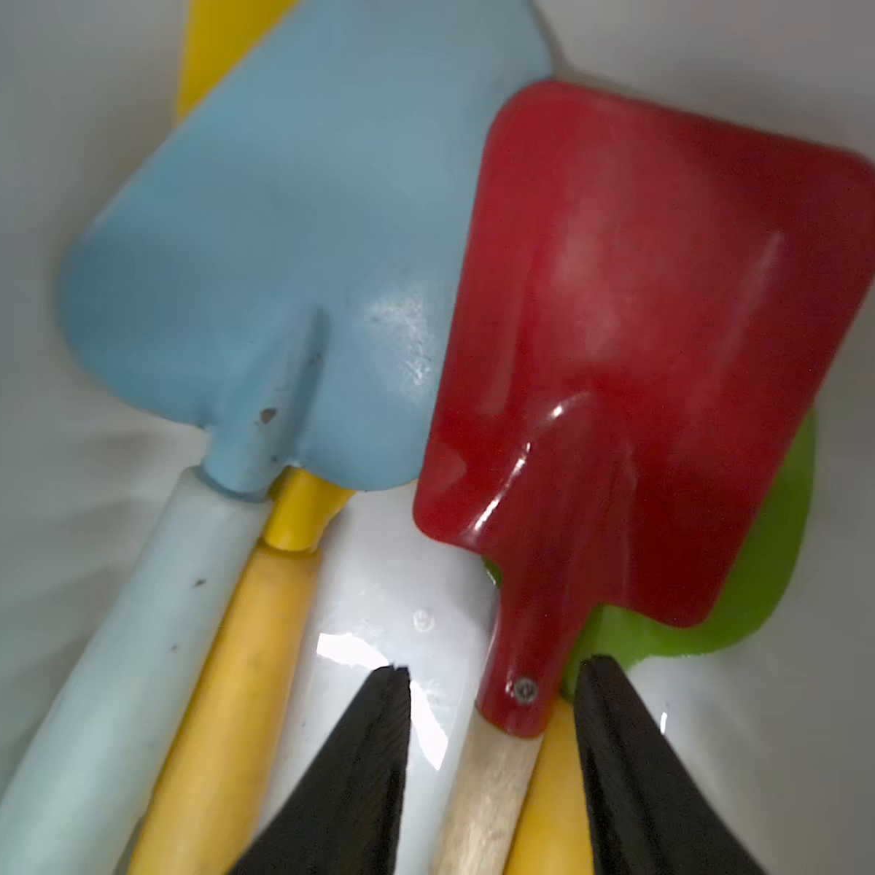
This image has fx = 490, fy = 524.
In this picture, the red shovel at <636, 340> is left of the gripper or right?
Answer: right
In this picture, the blue shovel at <289, 227> is left of the gripper or right?
Answer: left
Please report the distance between the lens and the red shovel at <636, 340>. (Unit: millimetres) Just the number.
Answer: 97
